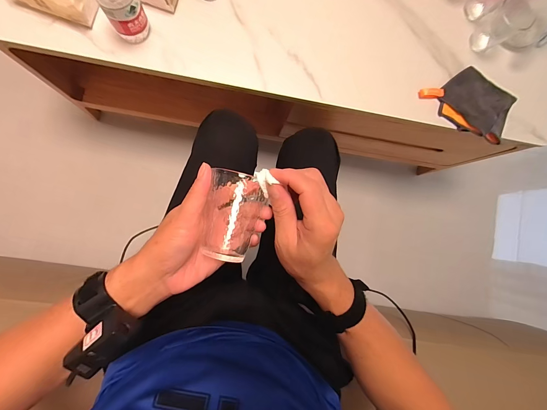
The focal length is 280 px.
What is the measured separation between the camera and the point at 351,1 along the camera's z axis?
598 mm

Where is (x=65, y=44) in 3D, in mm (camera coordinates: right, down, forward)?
(-380, -292, 518)

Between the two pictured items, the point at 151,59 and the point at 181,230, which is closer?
the point at 181,230

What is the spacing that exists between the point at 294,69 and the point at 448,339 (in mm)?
1055

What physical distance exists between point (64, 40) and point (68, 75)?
27.5 centimetres

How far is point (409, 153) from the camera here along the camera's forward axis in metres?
0.86

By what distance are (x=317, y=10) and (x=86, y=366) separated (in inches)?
27.65

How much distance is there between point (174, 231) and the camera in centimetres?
28.7

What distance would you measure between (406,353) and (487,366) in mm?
825

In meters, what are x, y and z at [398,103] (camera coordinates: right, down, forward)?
(0.268, -0.218, 0.611)

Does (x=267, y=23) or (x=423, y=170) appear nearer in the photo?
(x=267, y=23)

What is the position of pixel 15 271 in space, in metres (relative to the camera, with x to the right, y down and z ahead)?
(-0.727, 0.188, 0.798)

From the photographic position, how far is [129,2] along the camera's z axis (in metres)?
0.45

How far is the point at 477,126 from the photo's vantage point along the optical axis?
1.900 feet

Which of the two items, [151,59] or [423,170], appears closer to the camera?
[151,59]

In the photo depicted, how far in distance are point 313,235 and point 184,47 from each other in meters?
0.48

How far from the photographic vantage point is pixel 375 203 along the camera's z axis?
2.19 meters

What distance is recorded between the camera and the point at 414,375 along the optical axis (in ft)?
1.10

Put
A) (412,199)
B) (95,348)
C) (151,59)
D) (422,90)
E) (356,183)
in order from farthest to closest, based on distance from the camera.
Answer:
(356,183), (412,199), (422,90), (151,59), (95,348)

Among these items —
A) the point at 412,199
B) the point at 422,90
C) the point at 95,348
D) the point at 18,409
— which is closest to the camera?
the point at 95,348

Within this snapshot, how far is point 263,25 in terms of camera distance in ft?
1.89

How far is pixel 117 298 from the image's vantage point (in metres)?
0.29

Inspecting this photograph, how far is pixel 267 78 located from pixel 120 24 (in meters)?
0.27
